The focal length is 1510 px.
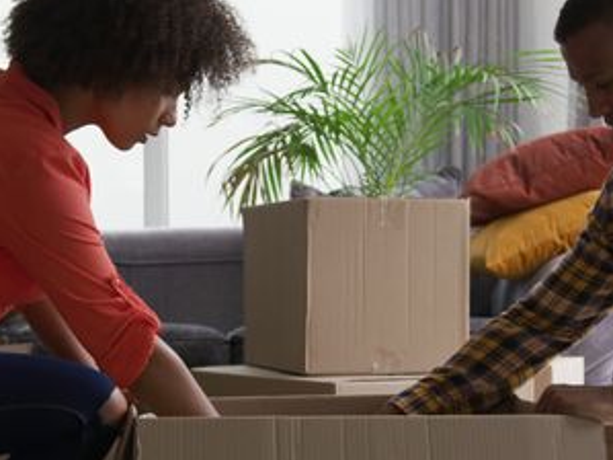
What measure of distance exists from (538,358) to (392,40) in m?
3.45

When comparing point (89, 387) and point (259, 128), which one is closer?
point (89, 387)

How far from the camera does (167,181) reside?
5.58 meters

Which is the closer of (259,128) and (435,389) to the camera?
(435,389)

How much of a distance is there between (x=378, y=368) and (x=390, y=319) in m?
0.08

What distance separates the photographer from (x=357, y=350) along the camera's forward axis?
2429 millimetres

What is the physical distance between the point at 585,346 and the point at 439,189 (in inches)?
32.6

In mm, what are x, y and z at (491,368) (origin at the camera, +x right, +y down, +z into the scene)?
(212, 159, 1737)

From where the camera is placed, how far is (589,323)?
184 cm

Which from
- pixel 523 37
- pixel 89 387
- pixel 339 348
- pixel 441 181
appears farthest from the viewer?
pixel 523 37

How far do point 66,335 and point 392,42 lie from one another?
3435 millimetres

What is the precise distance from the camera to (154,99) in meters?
1.55

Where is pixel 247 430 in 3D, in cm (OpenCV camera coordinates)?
(-5, 15, 115)

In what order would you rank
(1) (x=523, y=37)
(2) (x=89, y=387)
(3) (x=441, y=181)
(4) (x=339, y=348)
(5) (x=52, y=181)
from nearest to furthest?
(5) (x=52, y=181)
(2) (x=89, y=387)
(4) (x=339, y=348)
(3) (x=441, y=181)
(1) (x=523, y=37)

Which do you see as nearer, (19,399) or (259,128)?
(19,399)

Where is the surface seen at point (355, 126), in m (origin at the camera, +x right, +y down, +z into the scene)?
(0.11, -0.23, 3.32)

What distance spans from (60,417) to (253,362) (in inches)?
42.2

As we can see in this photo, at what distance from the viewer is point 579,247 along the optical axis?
1.85 meters

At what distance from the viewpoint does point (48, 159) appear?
1.43 m

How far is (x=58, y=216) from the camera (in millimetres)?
1408

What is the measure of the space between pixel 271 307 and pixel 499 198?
103 cm

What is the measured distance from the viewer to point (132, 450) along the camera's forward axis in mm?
1273

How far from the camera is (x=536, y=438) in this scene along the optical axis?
1179 mm
